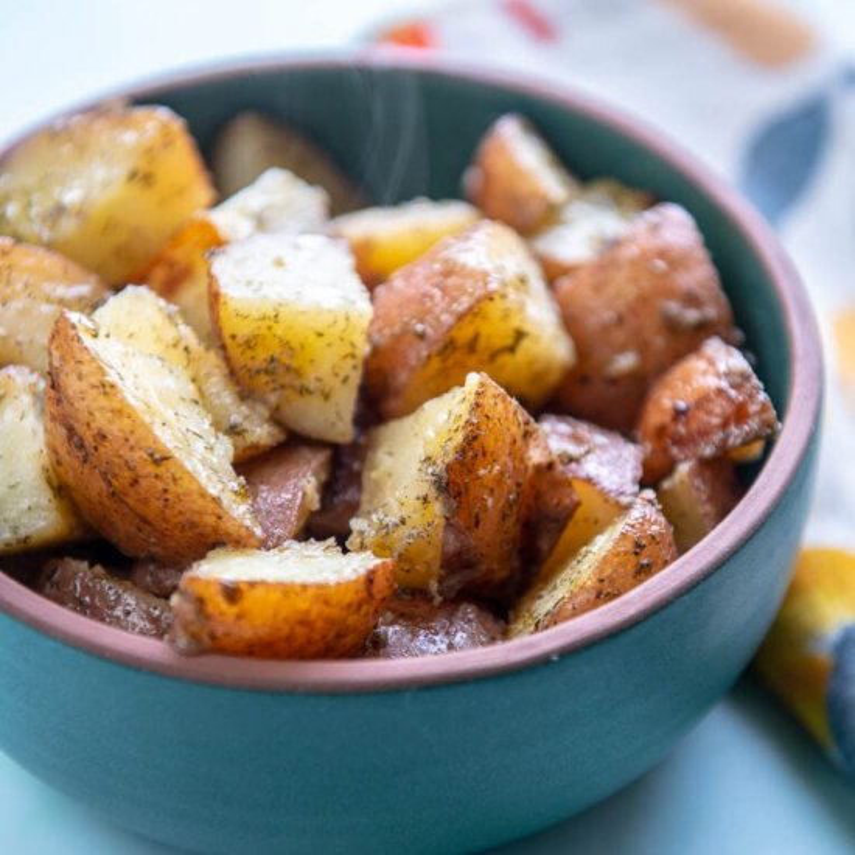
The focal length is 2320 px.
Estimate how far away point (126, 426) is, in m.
0.369
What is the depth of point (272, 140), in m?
0.478
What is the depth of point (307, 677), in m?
0.351
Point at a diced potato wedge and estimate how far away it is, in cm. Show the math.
Pixel: (139, 448)
Edge pixels: (55, 324), (210, 547)
Apparent span = sqrt((210 - 55)^2 + (547 - 324)^2) = 272 px
Actual span ≈ 4.4 cm
Depth = focal length * actual span / apparent span = 2320 * 4.4 / 272 = 37.5 cm
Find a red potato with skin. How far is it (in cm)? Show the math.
Pixel: (638, 316)
Edge pixels: (580, 417), (692, 219)
Apparent span = sqrt((692 - 580)^2 + (417 - 219)^2) = 227 px
Actual span ≈ 4.2 cm
Depth = focal length * actual span / apparent span = 2320 * 4.2 / 227 = 42.9 cm
